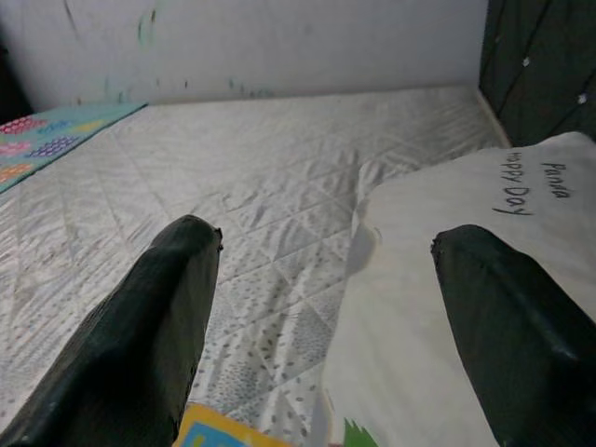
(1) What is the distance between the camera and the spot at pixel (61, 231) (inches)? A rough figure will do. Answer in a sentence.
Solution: Measured from the camera, the spot at pixel (61, 231) is 31in away.
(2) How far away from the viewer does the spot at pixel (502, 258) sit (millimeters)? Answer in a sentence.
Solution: From the lens, the spot at pixel (502, 258) is about 77mm away.
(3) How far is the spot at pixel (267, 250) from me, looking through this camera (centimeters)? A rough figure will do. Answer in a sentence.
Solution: The distance from the camera to the spot at pixel (267, 250) is 63cm.
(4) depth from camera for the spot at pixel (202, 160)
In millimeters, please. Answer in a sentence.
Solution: The z-distance from the camera to the spot at pixel (202, 160) is 972mm.
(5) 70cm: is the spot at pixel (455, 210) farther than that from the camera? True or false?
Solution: false
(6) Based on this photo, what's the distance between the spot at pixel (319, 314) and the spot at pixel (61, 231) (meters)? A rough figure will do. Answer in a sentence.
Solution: Measured in 3D, the distance from the spot at pixel (319, 314) to the spot at pixel (61, 231) is 0.59m.
